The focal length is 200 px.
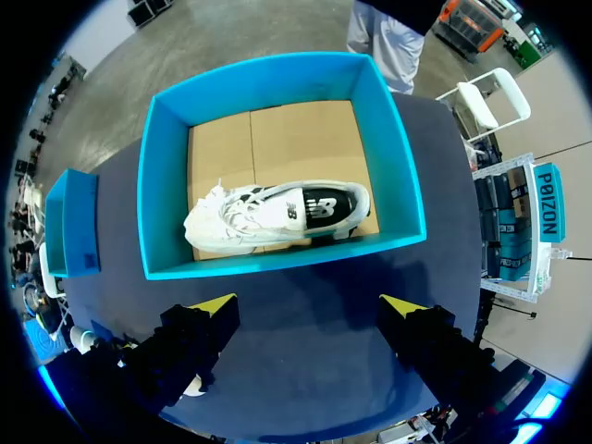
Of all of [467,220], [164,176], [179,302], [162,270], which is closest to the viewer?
[162,270]

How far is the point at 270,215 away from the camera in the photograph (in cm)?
24.2

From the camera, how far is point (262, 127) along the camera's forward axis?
337 mm

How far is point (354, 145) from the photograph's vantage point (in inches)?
13.60

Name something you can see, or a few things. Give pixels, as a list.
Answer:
- white lace-up sneaker (278, 215)

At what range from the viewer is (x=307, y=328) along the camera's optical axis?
13.28 inches

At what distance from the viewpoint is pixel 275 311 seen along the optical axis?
1.100 ft

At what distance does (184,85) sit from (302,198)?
0.896 feet

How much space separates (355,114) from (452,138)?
0.281 m

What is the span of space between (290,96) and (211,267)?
330mm

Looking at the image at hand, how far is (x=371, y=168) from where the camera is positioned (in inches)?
12.98

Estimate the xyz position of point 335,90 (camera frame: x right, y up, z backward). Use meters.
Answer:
(0.051, 0.267, -0.308)

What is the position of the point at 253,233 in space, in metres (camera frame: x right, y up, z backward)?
(-0.070, -0.008, -0.240)

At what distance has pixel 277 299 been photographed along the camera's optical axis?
336mm

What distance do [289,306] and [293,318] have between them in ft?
0.086

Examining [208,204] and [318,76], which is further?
[318,76]

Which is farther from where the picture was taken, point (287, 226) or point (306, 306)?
point (306, 306)

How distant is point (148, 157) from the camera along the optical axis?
20.7cm
